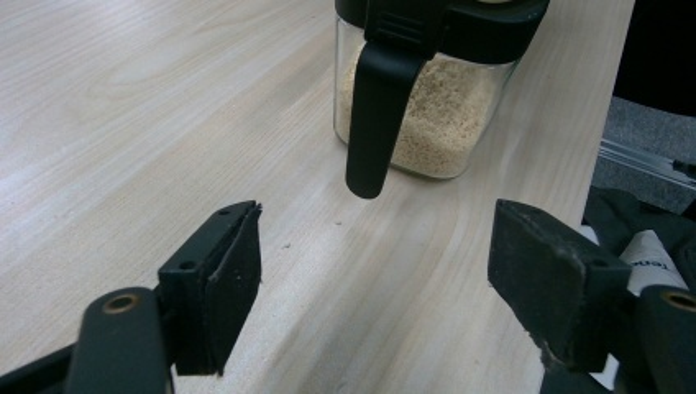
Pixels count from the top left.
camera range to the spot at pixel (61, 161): 17.2cm
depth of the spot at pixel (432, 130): 15.1cm
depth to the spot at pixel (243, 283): 8.5cm
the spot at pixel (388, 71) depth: 10.9cm
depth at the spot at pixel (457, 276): 14.7cm
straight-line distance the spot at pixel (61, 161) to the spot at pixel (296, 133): 11.5cm
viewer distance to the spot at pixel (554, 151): 19.3cm
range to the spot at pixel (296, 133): 19.1cm
